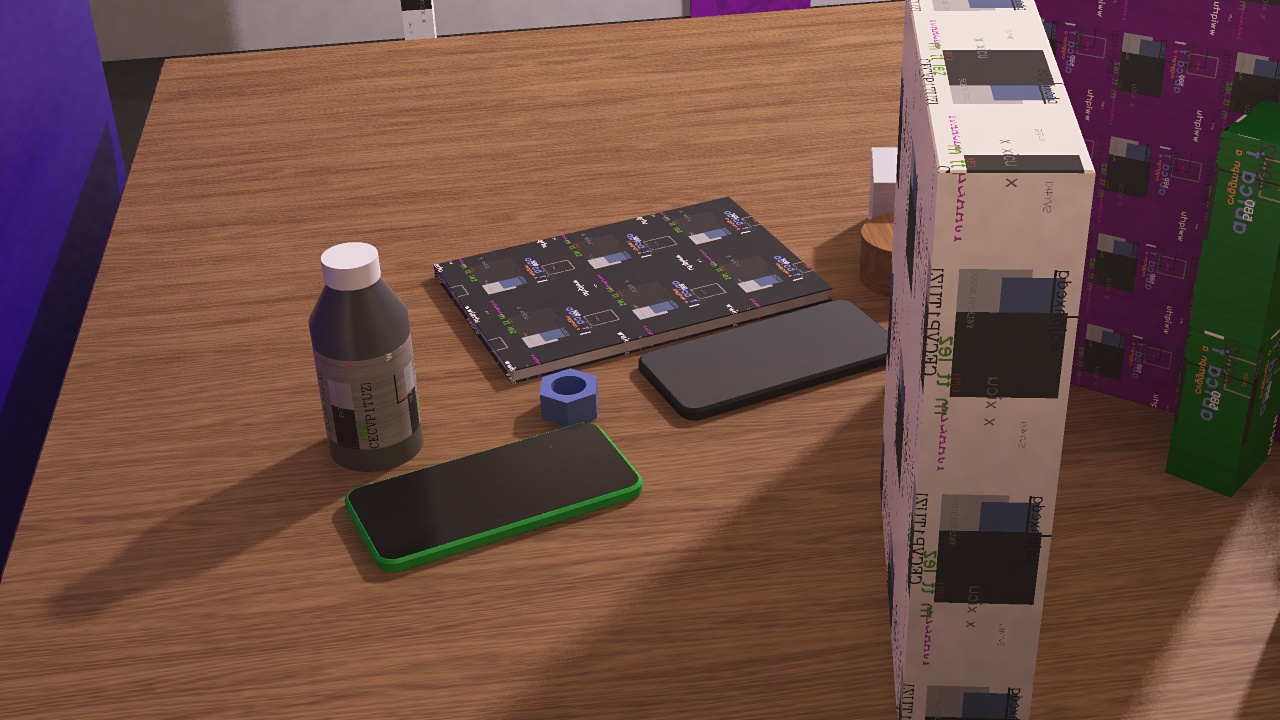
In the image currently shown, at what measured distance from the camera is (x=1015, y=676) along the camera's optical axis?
0.696m

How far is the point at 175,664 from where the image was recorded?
0.788 m

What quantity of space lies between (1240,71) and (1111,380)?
0.202 m

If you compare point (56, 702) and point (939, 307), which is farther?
point (56, 702)

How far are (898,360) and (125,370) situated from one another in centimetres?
50.6

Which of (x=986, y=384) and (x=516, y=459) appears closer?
(x=986, y=384)

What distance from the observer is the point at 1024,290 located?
1.965ft

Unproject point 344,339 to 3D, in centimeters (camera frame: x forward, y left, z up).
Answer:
(87.3, 15.6, 1.1)

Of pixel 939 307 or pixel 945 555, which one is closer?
pixel 939 307

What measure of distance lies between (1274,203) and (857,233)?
0.387 metres

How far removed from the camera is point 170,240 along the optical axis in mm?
1166

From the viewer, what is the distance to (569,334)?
101.8 cm

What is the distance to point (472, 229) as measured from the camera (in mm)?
1164

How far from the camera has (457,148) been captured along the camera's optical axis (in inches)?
50.47

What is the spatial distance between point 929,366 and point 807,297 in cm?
43.7

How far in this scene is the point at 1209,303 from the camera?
829 millimetres

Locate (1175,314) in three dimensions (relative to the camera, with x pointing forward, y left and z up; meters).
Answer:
(0.909, -0.295, 0.025)
